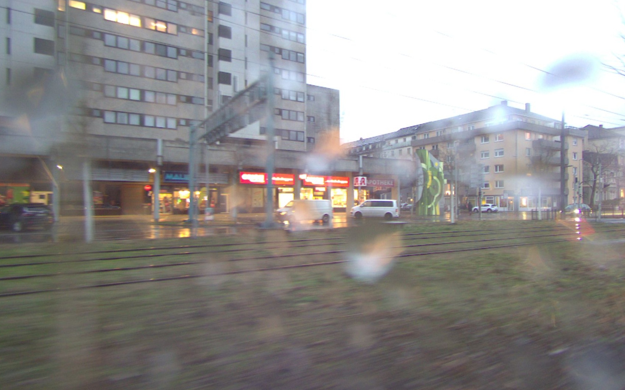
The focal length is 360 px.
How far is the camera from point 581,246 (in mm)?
10589

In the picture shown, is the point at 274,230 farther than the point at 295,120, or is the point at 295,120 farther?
the point at 295,120

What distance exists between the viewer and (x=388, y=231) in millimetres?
15867

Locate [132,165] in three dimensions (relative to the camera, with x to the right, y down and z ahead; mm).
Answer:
(-18002, -2801, 36153)

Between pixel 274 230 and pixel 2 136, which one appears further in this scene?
pixel 2 136

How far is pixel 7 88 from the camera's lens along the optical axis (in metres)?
34.0

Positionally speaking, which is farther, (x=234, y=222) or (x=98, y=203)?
(x=98, y=203)

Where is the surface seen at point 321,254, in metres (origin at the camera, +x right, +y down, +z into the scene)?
(0.20, 1.43, 9.09)

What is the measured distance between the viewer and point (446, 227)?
723 inches

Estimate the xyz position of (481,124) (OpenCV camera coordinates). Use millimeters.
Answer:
(31665, -12663, 68661)

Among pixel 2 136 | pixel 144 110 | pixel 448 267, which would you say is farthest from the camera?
pixel 144 110

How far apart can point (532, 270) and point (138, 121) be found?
143ft

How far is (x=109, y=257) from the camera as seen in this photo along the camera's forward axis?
8464 millimetres

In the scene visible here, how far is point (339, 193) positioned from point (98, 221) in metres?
36.1

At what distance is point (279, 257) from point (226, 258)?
1.25m

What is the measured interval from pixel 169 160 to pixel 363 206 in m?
20.2

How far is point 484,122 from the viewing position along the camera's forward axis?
70726 mm

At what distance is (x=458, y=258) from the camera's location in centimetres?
836

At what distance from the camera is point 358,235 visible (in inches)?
537

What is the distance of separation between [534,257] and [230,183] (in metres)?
30.5

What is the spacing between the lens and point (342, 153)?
1599 inches

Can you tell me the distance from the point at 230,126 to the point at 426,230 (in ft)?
38.6

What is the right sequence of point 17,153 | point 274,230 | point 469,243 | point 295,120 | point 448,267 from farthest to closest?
point 295,120
point 17,153
point 274,230
point 469,243
point 448,267
